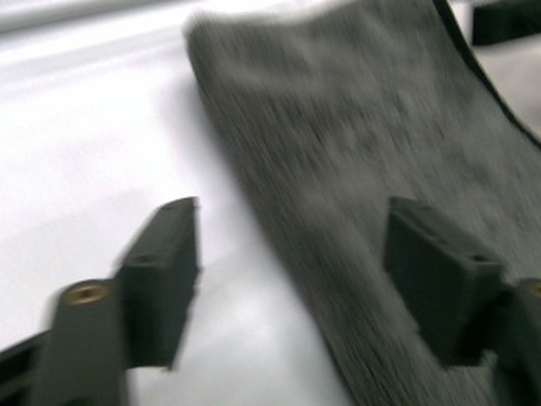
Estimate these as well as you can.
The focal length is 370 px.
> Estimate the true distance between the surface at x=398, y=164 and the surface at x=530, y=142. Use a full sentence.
The surface at x=398, y=164 and the surface at x=530, y=142 sit about 9.6 cm from each other.
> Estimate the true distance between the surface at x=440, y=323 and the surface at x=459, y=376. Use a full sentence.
The surface at x=440, y=323 and the surface at x=459, y=376 sit about 6.8 cm from each other.
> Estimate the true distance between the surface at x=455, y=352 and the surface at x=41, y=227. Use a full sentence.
The surface at x=455, y=352 and the surface at x=41, y=227 sit about 13.4 cm from each other.
